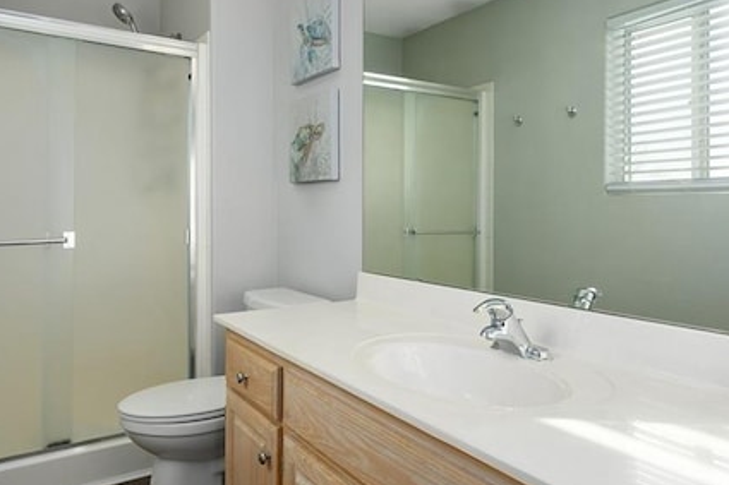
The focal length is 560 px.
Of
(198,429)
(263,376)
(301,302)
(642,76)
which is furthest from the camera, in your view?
(301,302)

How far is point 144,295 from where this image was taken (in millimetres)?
2443

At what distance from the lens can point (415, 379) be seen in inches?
54.0

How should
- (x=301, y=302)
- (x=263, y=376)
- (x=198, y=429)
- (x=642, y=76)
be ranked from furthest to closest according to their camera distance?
(x=301, y=302) → (x=198, y=429) → (x=263, y=376) → (x=642, y=76)

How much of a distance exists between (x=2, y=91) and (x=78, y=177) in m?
0.43

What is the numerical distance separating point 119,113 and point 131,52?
0.93 ft

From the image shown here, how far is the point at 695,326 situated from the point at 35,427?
2.32 meters

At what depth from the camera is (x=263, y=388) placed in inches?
56.5

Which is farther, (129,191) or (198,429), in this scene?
(129,191)

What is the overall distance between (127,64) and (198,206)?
70 cm

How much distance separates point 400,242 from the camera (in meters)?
1.83

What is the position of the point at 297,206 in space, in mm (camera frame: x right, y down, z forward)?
(-292, -158, 2391)

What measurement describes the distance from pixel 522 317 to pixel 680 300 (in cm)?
37

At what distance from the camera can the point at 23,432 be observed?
7.22 feet

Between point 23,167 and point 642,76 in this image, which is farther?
point 23,167

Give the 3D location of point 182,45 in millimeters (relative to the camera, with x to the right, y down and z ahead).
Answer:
(-821, -888, 2416)

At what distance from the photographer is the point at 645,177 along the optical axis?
1171mm

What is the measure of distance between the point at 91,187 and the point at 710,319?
2.21 m

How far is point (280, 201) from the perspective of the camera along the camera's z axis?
2.54m

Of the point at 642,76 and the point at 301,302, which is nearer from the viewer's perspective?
the point at 642,76

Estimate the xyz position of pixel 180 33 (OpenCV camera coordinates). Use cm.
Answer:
(-95, -108, 276)

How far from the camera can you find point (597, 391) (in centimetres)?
101

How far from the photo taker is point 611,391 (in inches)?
39.9
